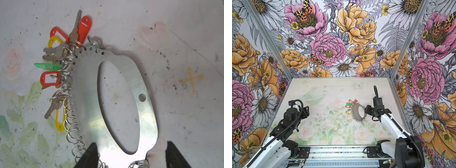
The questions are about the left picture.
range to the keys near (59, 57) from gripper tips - 19.3 centimeters.
